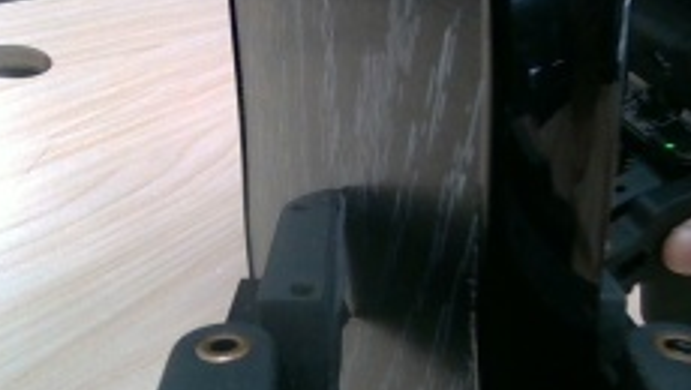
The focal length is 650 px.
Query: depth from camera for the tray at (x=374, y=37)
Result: 8.6 centimeters
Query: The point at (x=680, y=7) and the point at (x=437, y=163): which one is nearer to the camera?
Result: the point at (x=437, y=163)
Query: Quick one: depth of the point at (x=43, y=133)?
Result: 39.0 centimeters
